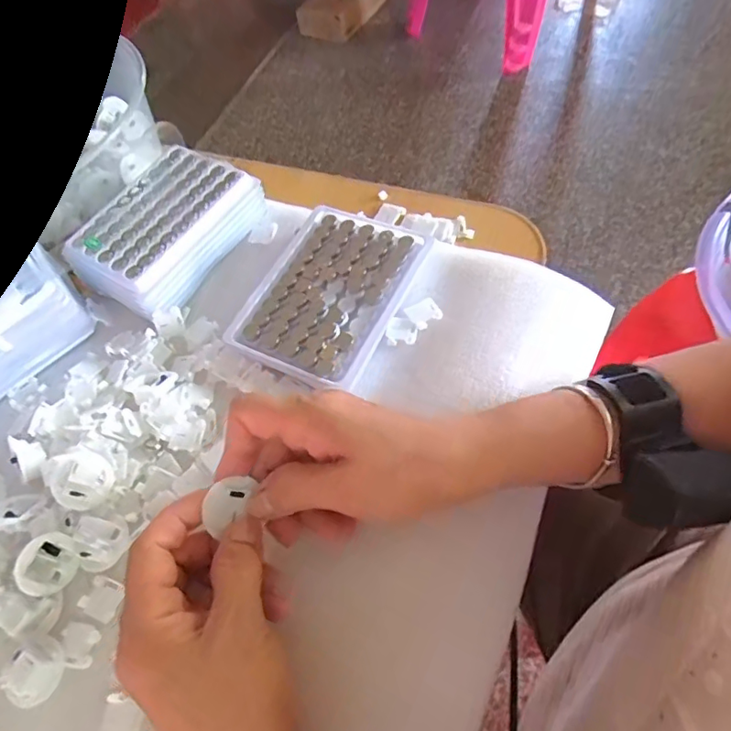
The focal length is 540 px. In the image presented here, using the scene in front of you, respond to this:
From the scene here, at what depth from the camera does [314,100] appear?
1.71 metres

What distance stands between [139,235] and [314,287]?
0.14 m

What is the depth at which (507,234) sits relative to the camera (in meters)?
0.41

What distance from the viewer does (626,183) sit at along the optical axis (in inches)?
54.09

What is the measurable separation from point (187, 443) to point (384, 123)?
1.51 m

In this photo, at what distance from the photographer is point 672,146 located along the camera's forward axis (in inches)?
55.82

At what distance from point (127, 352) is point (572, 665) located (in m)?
0.36

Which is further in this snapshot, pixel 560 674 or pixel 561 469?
pixel 560 674

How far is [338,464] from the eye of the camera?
24.8 centimetres

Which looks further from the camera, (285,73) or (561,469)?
(285,73)

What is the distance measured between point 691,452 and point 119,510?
0.31 metres

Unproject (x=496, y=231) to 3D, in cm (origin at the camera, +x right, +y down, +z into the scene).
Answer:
(9.9, -10.1, 40.6)

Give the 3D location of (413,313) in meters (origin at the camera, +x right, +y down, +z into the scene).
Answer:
(0.032, -0.035, 0.362)

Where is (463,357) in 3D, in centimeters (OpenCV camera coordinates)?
(6.1, -0.5, 33.6)

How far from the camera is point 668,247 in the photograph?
1.25 m

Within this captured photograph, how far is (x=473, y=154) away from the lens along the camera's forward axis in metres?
1.50

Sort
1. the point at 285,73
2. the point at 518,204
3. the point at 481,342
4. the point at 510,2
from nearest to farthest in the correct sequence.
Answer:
the point at 481,342, the point at 518,204, the point at 510,2, the point at 285,73

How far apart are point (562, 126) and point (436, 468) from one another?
1.50m

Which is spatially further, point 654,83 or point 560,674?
point 654,83

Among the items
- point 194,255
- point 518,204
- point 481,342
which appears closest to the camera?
point 481,342

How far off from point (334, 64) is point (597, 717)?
6.192ft

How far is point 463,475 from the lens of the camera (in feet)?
0.82

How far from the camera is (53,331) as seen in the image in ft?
1.23
